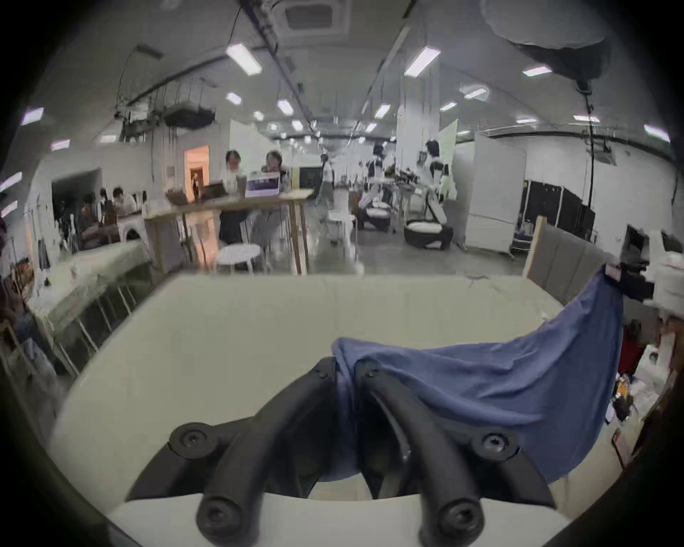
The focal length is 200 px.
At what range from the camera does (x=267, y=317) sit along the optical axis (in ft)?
1.978

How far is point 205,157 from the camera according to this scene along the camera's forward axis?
4888 mm

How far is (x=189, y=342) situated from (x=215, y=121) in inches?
292.77

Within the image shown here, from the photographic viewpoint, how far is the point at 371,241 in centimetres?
294.5

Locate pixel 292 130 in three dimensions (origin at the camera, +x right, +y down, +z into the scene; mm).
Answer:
(-1923, -5515, 6371)

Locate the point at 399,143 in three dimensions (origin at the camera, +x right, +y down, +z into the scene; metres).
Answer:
(1.537, -3.530, 4.601)

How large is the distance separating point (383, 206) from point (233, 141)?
17.229ft

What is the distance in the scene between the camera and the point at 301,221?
6.889 ft

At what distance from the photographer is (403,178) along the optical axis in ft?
8.493

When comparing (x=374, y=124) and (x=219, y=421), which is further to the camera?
(x=374, y=124)

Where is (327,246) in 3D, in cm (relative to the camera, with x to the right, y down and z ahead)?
(-20.2, -37.4, 272.4)

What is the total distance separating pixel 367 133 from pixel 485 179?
5.742 meters

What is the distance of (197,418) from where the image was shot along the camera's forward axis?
0.911ft

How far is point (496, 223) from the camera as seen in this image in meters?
2.487

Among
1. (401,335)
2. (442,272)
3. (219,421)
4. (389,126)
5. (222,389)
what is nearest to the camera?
(219,421)

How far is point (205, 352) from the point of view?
0.444 meters

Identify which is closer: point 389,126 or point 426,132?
point 426,132

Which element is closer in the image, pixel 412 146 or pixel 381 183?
pixel 381 183

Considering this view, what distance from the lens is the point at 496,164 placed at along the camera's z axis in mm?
2097

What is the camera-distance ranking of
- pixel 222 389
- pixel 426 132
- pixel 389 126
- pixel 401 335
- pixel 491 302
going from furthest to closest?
pixel 389 126 → pixel 426 132 → pixel 491 302 → pixel 401 335 → pixel 222 389

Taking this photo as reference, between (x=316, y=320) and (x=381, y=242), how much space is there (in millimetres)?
2484

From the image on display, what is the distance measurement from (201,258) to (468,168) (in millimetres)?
4006

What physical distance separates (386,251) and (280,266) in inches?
52.74
